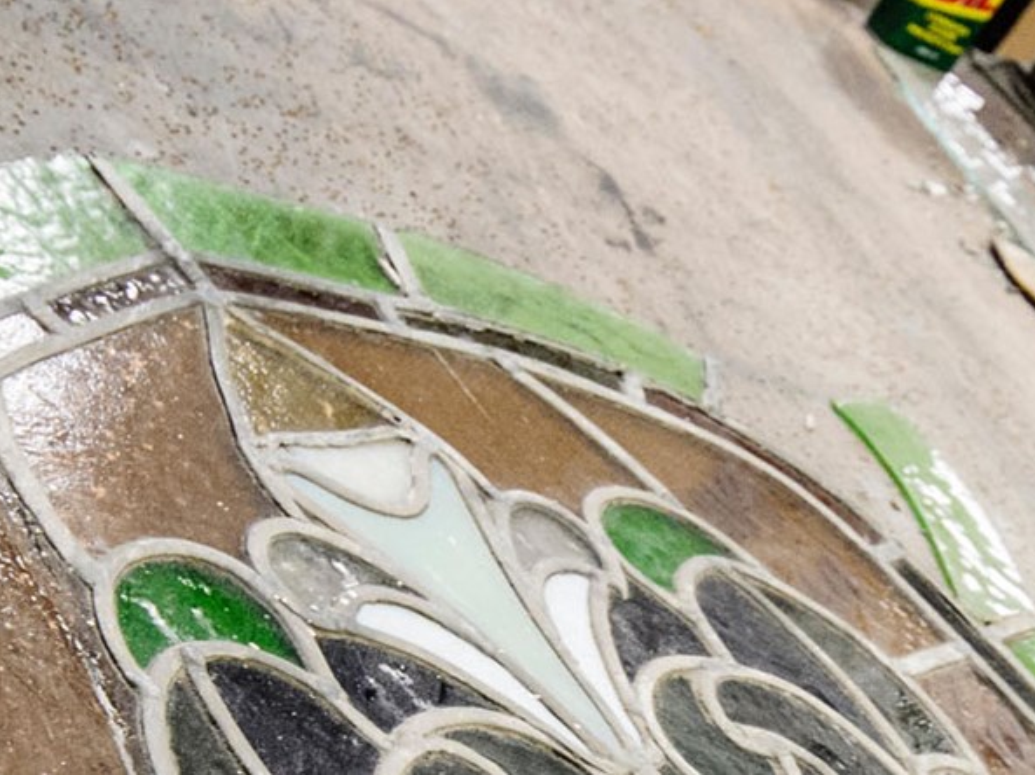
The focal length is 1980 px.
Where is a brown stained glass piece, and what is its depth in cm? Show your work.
Position in the image: (468, 411)
Edge pixels: (257, 315), (637, 484)
Size in pixels = sqrt((637 - 257)^2 + (484 - 315)^2) = 416 px
Physical size ≈ 12.5 cm
Distance from the camera = focal length * physical size / size in pixels = 1980 * 12.5 / 416 = 59.5 cm
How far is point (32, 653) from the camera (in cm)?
42.2
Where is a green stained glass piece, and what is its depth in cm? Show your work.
Position in the image: (552, 315)
Edge pixels: (407, 253), (707, 379)
Size in pixels = sqrt((707 - 407)^2 + (379 - 253)^2) = 325 px
Physical size ≈ 11.2 cm
Distance from the camera = focal length * physical size / size in pixels = 1980 * 11.2 / 325 = 68.2 cm
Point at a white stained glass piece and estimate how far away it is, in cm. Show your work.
Position in the image: (461, 580)
Edge pixels: (281, 451), (623, 749)
Size in pixels = sqrt((623 - 281)^2 + (749 - 451)^2) = 454 px
Physical size ≈ 12.1 cm
Distance from the camera = focal length * physical size / size in pixels = 1980 * 12.1 / 454 = 52.8 cm
